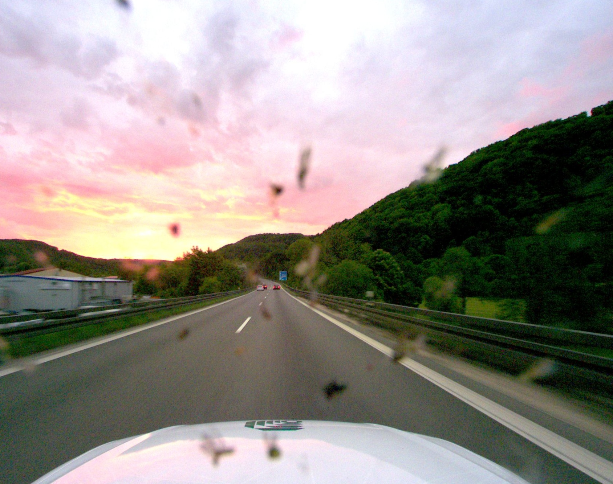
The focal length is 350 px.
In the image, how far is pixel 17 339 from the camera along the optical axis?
708 cm

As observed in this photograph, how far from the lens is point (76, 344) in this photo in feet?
29.5

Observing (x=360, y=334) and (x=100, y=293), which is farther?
(x=100, y=293)

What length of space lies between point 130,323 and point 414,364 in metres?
11.4

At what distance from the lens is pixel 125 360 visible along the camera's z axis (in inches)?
277

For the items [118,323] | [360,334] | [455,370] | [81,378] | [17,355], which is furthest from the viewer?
[118,323]

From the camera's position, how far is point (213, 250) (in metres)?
71.8

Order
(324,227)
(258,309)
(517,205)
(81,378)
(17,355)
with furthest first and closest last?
(324,227), (517,205), (258,309), (17,355), (81,378)

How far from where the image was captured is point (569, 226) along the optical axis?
53.6 m

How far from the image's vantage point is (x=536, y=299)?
48954 millimetres

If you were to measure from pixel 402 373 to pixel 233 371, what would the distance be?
121 inches

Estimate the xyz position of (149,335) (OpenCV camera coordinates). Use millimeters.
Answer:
(-5240, 3040, 10942)

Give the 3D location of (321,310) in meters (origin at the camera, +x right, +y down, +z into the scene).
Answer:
(0.90, 4.34, 22.28)

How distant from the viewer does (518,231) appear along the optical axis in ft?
167

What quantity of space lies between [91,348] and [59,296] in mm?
42107

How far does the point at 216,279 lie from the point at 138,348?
4614cm

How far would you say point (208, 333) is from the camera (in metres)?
11.4

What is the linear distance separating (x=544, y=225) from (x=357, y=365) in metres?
57.5

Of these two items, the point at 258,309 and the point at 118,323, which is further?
the point at 258,309

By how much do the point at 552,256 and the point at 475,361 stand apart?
50.7 meters

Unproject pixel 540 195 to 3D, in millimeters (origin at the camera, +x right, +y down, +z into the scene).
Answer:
(30102, -5596, 50661)

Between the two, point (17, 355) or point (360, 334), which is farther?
point (360, 334)

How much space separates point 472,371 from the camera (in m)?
6.47
